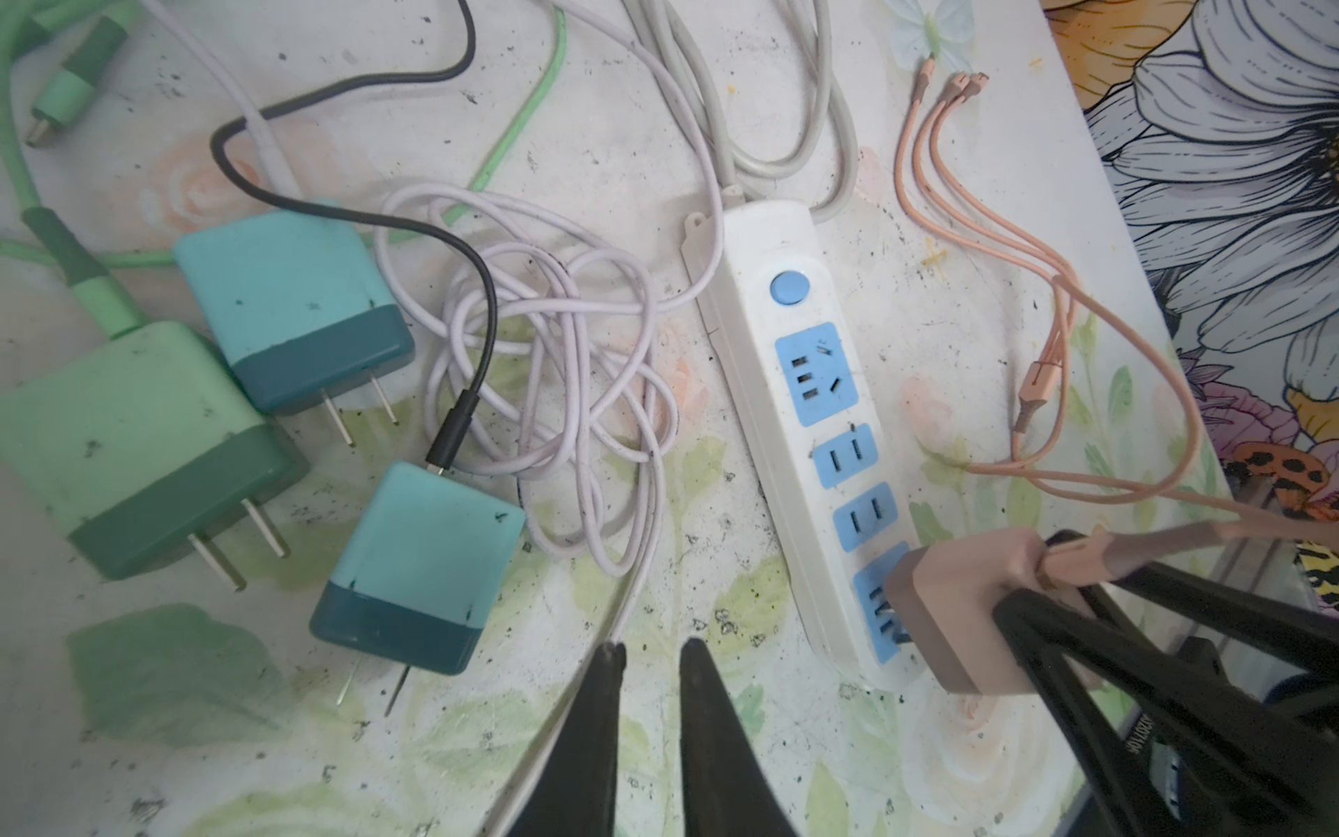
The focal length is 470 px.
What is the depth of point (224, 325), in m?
0.116
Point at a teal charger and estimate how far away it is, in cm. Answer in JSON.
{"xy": [286, 283], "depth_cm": 12.2}
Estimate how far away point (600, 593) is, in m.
0.171
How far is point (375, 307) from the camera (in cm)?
13.0
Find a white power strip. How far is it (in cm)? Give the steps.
Location: (769, 306)
Edge pixels: (738, 207), (896, 689)
Span in the image = √((896 − 738)² + (689 − 207)²) = 507 px
True span ≈ 18.5 cm
Distance from the camera = focal length × true span ÷ span in the image = 470 × 18.5 ÷ 507 = 17.1 cm
